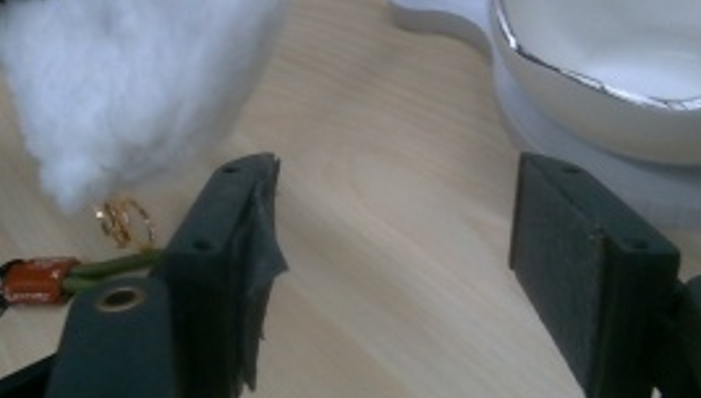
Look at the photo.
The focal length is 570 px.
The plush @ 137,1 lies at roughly 0.17 m from the camera.
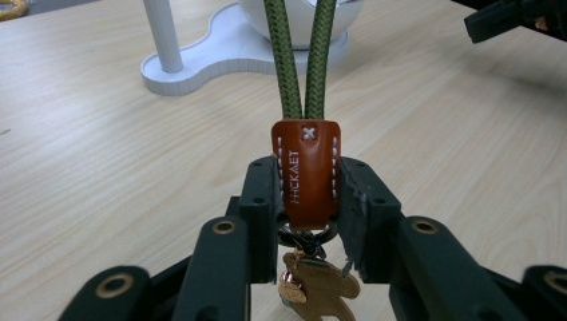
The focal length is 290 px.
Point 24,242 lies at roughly 0.17 m from the camera.
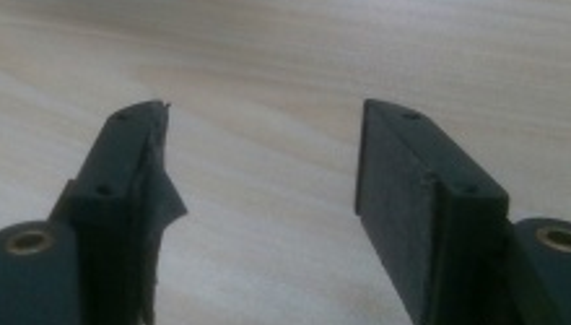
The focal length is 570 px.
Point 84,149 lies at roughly 0.17 m from the camera.
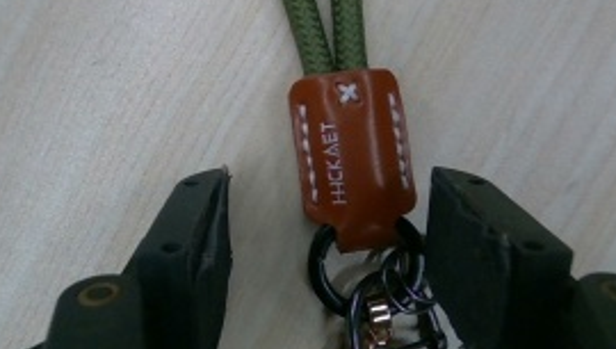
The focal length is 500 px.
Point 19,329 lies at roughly 0.11 m from the camera.
